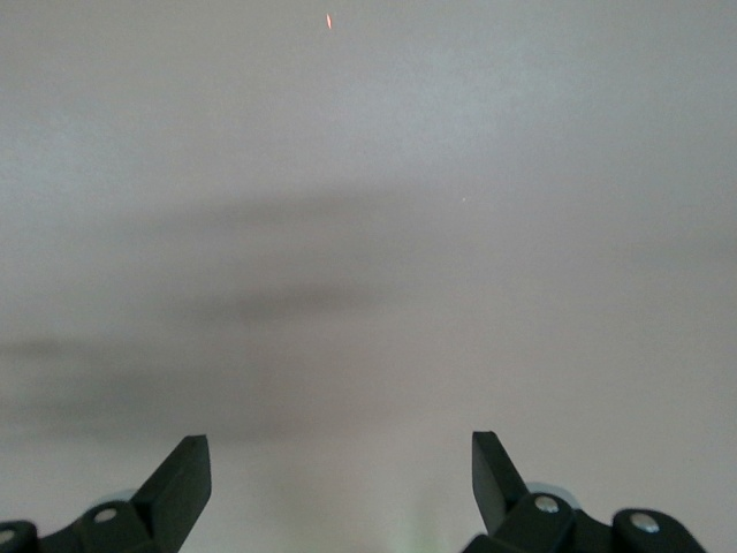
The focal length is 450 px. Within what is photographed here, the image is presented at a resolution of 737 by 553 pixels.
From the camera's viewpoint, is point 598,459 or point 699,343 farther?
point 598,459

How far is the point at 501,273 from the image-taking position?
0.517 m

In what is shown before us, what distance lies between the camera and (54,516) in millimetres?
613

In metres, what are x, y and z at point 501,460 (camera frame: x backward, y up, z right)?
(-0.127, -0.052, 0.037)

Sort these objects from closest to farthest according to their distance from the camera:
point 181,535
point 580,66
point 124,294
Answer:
point 181,535 < point 580,66 < point 124,294

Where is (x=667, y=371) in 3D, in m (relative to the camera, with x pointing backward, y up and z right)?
(-0.549, -0.116, 0.368)

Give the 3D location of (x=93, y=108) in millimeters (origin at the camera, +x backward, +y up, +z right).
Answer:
(-471, 181, -297)

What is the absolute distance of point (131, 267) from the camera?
1.699 ft

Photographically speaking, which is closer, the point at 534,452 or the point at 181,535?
the point at 181,535

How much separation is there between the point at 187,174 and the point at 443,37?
0.309 m

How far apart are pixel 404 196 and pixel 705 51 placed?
0.338m

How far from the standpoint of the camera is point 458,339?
53.9 centimetres

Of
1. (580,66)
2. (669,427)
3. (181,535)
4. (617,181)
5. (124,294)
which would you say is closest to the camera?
(181,535)

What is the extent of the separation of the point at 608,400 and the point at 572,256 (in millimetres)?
199

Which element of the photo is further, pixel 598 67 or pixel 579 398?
pixel 579 398

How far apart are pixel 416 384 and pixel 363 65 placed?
0.371 metres

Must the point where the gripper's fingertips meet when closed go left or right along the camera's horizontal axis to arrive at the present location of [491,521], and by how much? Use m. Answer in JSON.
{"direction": "right", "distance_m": 0.046}

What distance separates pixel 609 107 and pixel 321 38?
0.310 meters

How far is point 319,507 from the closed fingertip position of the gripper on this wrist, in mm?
514

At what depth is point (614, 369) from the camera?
549 mm

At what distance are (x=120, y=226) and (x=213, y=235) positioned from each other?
10.7 centimetres

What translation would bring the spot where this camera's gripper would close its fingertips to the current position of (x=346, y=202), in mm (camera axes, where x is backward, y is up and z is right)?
(-332, 144, -17)

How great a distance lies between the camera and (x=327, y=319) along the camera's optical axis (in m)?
0.533

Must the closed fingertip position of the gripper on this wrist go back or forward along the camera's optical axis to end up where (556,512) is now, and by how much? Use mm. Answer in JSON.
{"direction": "back", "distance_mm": 63}

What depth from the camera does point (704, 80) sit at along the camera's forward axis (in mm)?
460

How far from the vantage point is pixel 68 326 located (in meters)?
0.538

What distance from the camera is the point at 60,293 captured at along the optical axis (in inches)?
20.73
